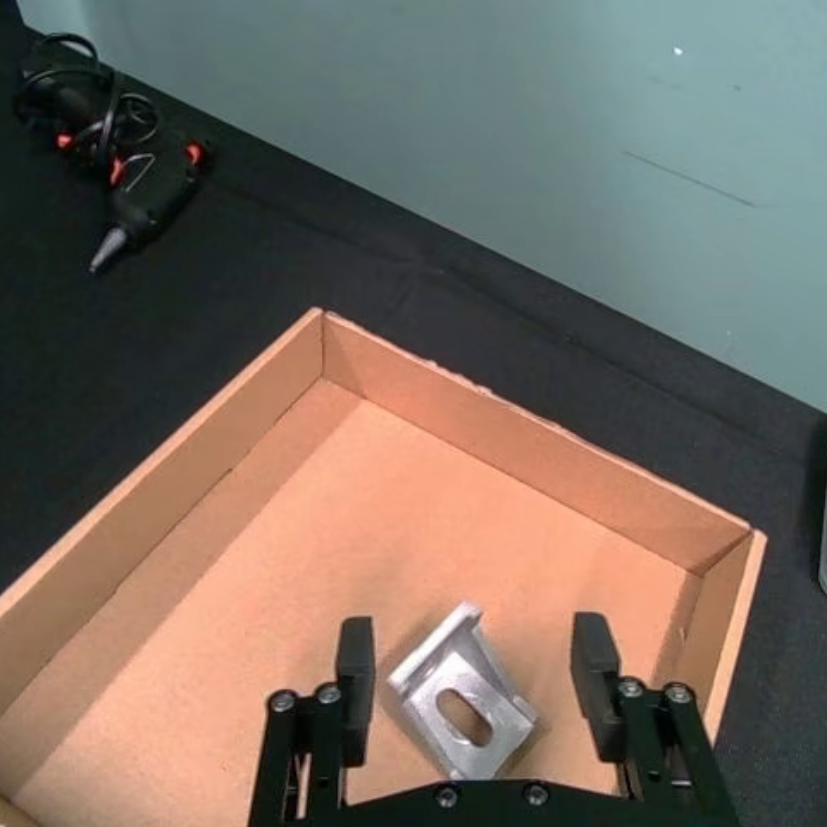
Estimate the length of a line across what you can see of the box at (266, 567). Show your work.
Actual span ~ 24.8 cm
Edge pixels: (6, 593), (741, 521)
Span in pixels = sqrt((741 - 6)**2 + (593 - 521)**2) = 739 px
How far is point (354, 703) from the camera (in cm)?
13.7
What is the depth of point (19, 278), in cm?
33.3
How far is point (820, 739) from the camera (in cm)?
24.4
